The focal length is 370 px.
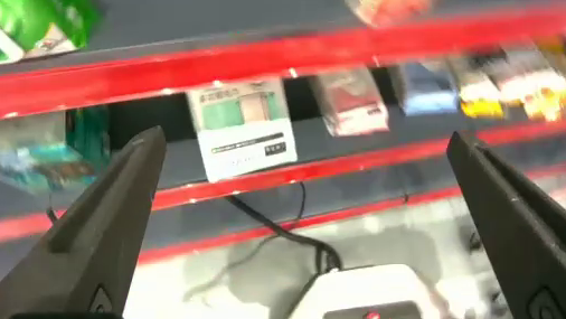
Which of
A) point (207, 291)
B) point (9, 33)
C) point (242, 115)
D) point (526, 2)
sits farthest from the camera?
point (207, 291)

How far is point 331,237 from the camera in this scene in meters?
1.166

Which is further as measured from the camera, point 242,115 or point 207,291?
point 207,291

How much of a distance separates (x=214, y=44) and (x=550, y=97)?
812 mm

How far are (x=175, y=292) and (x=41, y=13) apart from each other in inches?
37.95

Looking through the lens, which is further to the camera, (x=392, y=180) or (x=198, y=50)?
(x=392, y=180)

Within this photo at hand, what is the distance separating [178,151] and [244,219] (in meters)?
0.399

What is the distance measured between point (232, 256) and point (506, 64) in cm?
86.6

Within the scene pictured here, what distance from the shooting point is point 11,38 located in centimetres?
25.0

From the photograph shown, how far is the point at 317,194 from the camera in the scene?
1.108m

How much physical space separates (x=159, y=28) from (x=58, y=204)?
1.664 ft

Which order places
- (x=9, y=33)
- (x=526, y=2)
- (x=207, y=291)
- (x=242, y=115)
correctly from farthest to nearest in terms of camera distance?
(x=207, y=291) → (x=242, y=115) → (x=526, y=2) → (x=9, y=33)

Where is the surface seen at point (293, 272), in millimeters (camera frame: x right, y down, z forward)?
(31, 343, 1106)

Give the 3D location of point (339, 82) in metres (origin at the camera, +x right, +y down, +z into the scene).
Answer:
(0.115, -0.156, 0.748)

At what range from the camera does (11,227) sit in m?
0.670

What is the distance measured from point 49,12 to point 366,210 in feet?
3.333

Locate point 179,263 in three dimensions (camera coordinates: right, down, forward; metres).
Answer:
(-0.308, 0.311, 1.085)

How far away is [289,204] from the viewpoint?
1087 millimetres

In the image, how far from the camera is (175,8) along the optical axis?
324 millimetres

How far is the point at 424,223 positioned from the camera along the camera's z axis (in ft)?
4.036

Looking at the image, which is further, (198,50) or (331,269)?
(331,269)

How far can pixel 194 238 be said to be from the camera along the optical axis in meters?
1.024

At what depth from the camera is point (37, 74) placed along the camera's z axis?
0.965 feet
